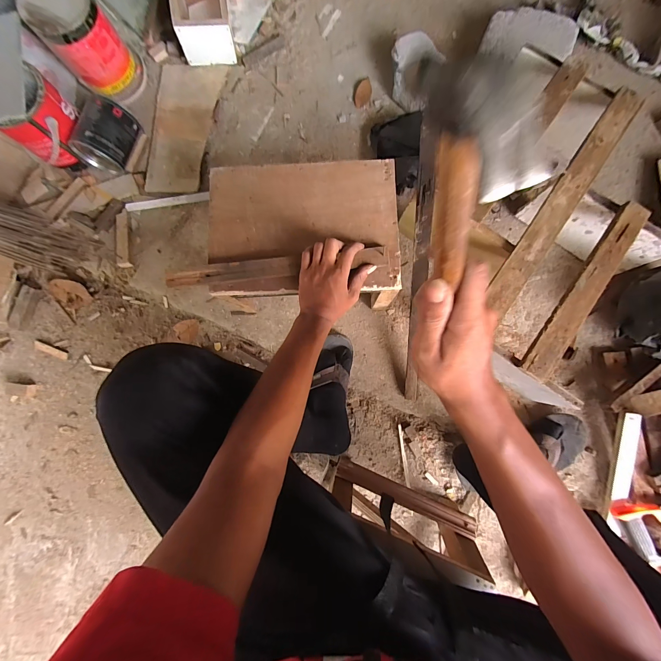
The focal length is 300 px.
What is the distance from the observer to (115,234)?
0.734m

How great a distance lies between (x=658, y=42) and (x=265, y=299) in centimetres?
112.4

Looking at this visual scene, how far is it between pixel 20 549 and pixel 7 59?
1.082 metres

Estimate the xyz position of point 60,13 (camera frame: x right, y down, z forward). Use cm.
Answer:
(-57.2, -67.2, 64.1)

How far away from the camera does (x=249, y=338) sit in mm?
726

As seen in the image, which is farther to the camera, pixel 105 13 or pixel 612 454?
pixel 105 13

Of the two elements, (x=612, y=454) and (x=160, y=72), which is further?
(x=160, y=72)

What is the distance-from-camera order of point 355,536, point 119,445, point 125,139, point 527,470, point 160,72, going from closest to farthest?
point 527,470 < point 119,445 < point 355,536 < point 125,139 < point 160,72

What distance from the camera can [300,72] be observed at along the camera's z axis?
2.546 ft

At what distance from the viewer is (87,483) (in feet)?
2.389

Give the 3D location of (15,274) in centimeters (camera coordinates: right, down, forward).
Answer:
(-79.1, -14.1, 76.0)

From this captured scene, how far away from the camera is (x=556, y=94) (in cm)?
57.3

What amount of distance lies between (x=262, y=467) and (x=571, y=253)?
0.797 m

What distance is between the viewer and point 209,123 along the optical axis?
0.762m

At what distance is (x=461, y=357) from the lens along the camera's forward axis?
240 millimetres

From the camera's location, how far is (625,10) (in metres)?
0.756

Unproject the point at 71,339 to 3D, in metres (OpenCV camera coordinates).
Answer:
(-0.652, 0.023, 0.761)

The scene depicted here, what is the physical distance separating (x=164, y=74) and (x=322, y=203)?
26.42 inches

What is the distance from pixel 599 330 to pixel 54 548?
134.7 cm

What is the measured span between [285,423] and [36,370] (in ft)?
2.645

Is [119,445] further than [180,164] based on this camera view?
No

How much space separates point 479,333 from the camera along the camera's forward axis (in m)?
0.237

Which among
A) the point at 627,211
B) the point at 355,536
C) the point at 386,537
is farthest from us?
the point at 627,211
